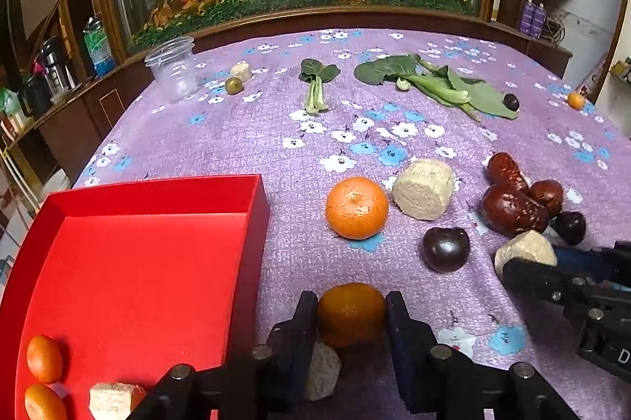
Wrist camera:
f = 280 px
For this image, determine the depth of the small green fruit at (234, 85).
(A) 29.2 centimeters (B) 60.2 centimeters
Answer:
A
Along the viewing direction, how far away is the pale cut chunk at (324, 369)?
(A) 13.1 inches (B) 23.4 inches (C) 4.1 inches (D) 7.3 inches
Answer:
C
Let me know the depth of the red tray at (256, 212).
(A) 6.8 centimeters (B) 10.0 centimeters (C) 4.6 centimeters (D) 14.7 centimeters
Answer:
D
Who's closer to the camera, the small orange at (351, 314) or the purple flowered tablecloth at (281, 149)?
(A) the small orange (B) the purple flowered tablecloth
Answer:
A
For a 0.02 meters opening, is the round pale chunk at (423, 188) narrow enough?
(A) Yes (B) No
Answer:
B
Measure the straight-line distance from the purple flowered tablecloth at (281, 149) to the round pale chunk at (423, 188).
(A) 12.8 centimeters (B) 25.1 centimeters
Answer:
A
